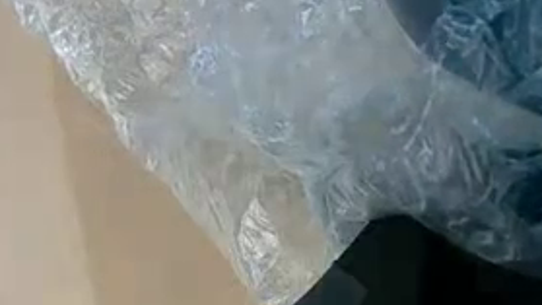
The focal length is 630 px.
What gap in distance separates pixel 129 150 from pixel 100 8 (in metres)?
0.027

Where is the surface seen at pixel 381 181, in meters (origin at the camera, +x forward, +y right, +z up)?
(0.093, 0.017, -0.004)

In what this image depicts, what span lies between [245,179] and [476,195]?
0.141 ft

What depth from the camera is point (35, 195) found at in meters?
0.129

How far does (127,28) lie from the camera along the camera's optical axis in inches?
4.75

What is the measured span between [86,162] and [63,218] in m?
0.012

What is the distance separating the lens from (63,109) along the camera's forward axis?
12.6 centimetres

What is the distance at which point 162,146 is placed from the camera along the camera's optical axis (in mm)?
120

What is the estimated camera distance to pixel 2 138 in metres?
0.129

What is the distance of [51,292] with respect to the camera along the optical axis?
13.2 centimetres

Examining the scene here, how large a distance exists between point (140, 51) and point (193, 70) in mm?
12

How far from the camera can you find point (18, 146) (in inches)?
5.07

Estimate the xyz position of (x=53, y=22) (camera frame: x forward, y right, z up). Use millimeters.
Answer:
(127, -40, 25)

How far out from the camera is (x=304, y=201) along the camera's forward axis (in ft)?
0.345

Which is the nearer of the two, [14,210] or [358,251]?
[358,251]

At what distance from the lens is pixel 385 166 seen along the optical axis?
0.302 ft

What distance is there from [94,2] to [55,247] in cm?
4.7

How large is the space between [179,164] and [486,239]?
0.060 m

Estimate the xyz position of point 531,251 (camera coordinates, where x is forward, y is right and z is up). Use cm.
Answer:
(7.5, 3.2, -1.3)
